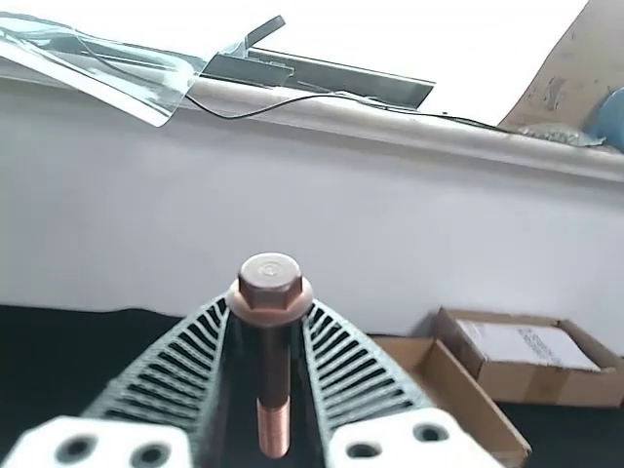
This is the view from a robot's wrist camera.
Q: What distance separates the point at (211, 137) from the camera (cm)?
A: The point at (211, 137) has a depth from the camera of 42.6 centimeters.
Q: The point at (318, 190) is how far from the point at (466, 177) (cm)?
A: The direct distance between the point at (466, 177) and the point at (318, 190) works out to 16.9 centimeters.
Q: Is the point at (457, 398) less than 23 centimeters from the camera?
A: no
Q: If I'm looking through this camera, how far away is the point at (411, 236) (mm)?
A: The point at (411, 236) sits 508 millimeters from the camera.
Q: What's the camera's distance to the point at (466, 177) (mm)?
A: Along the camera's viewing axis, the point at (466, 177) is 493 millimeters out.
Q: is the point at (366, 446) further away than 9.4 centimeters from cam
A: no
